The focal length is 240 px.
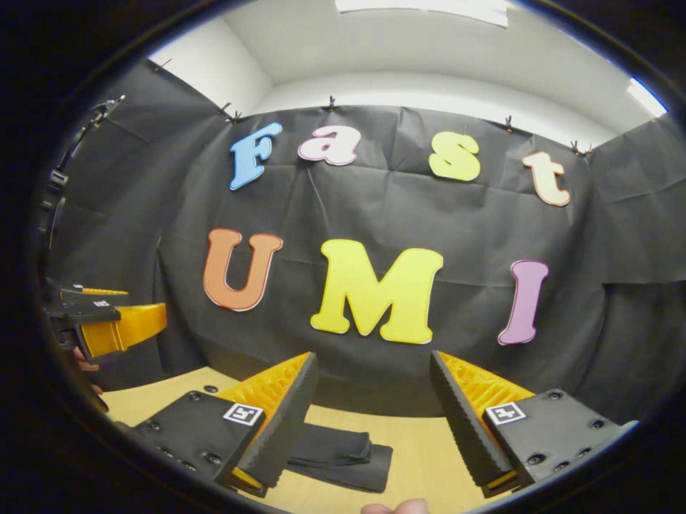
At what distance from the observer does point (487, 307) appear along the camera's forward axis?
0.570m

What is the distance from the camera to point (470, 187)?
67.1cm

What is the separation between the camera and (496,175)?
26.23 inches

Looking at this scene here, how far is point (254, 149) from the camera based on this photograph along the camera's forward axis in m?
0.853

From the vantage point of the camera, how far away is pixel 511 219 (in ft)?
2.021

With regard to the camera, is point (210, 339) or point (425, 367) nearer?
point (425, 367)

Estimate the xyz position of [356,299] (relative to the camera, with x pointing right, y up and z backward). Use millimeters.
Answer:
(37, -140, -653)

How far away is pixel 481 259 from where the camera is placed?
608 millimetres

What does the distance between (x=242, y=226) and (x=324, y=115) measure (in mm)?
657

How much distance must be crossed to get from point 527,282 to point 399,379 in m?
0.540

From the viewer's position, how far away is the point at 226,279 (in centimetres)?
74.9

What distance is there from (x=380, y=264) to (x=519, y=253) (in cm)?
46.5

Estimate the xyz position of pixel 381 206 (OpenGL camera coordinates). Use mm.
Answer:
(118, 182, -703)

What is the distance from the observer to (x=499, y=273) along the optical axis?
1.915 ft

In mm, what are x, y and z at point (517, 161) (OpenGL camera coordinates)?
(688, 458, -656)

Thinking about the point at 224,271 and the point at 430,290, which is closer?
the point at 430,290

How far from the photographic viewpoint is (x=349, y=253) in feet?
2.248

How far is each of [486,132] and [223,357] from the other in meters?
1.506

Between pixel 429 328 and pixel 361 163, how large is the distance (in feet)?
2.161

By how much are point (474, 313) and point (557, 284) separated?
355mm
